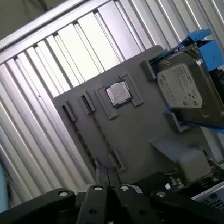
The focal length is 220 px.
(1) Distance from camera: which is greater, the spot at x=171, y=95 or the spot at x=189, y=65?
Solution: spot at x=171, y=95
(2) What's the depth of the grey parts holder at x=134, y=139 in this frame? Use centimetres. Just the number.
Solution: 37.6
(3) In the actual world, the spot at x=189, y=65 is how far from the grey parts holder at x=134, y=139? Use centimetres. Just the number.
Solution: 16.9
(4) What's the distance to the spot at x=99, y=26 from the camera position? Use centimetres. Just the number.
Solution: 36.6
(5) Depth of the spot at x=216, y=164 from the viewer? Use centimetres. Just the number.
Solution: 30.2
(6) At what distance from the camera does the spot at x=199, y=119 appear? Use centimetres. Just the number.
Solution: 29.2
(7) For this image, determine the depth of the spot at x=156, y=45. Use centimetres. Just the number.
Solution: 37.2
